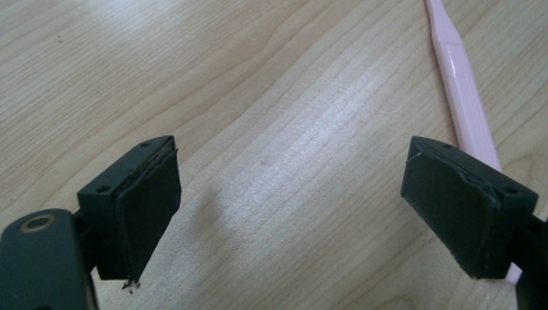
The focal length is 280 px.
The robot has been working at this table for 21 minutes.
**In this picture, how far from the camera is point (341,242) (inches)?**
4.3 inches

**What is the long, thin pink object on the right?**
A toothbrush

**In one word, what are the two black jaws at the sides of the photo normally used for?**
Gripping

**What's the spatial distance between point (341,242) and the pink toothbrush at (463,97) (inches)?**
3.4 inches

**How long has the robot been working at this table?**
It has been working there for 21 minutes.

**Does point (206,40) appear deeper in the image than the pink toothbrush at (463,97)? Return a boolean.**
true

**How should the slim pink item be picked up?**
Hold it gently but firmly around its handle so it doesn't slip.

